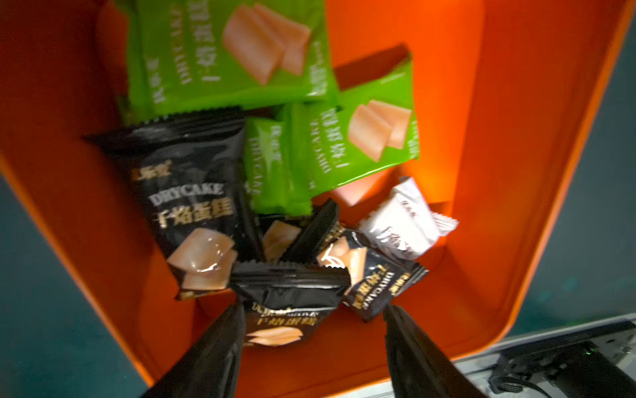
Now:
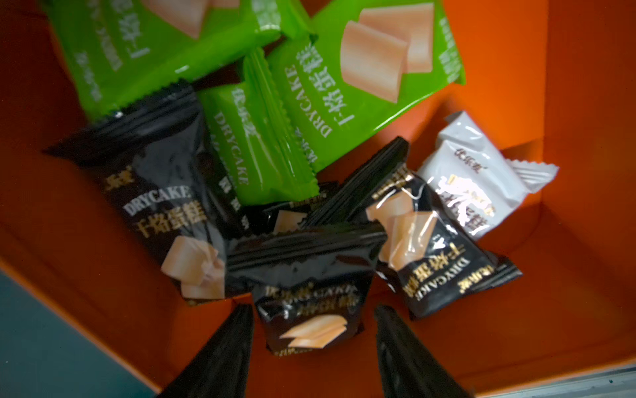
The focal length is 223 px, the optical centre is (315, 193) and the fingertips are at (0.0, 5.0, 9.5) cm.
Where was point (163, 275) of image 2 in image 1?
[167, 264]
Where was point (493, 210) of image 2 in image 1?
[419, 244]
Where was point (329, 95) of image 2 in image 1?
[336, 145]
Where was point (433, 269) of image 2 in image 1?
[371, 284]
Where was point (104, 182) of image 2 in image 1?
[135, 172]
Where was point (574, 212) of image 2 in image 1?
[462, 252]
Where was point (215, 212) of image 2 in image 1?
[237, 209]
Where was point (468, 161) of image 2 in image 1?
[408, 210]
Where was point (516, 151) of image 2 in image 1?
[436, 207]
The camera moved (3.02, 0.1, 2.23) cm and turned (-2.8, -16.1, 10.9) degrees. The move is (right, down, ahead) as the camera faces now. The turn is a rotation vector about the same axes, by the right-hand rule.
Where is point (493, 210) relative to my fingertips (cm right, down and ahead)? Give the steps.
In image 1: (419, 244)
Lens distortion: small
Corrected for the turn = (419, 244) rotated by (2.8, 16.1, -10.9) degrees = (517, 211)
Shift in x = 517 - 493 = 24 px
Pixels from centre = 517 - 315 = 202 px
Depth = (focal length * move right - pixels from centre * move ahead) / shift = (223 * 3.02 - 202 * 2.23) / 24 = (673.46 - 450.46) / 24 = 223 / 24 = 9.3 cm
Right of the camera = (x - centre x) * depth / focal length = (493 - 315) * 9.3 / 223 = 7.4 cm
Down from the camera = (y - centre y) * depth / focal length = (210 - 193) * 9.3 / 223 = 0.7 cm
From the fingertips = (right, down, depth) - fingertips = (7.4, 0.7, 9.3) - (0.0, 5.0, 9.5) = (7.4, -4.3, -0.2) cm
Between the fingers? no
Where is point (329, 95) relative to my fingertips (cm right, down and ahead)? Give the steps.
In image 1: (336, 145)
Lens distortion: small
Corrected for the turn = (336, 145) rotated by (2.8, 16.1, -10.9) degrees = (391, 120)
Shift in x = 391 - 329 = 62 px
Pixels from centre = 391 - 315 = 76 px
Depth = (focal length * move right - pixels from centre * move ahead) / shift = (223 * 3.02 - 76 * 2.23) / 62 = (673.46 - 169.48) / 62 = 503.98 / 62 = 8.1 cm
Right of the camera: about 0.5 cm
Down from the camera: about -3.3 cm
From the fingertips = (right, down, depth) - fingertips = (0.5, -3.3, 8.1) - (0.0, 5.0, 9.5) = (0.5, -8.3, -1.4) cm
Between the fingers? no
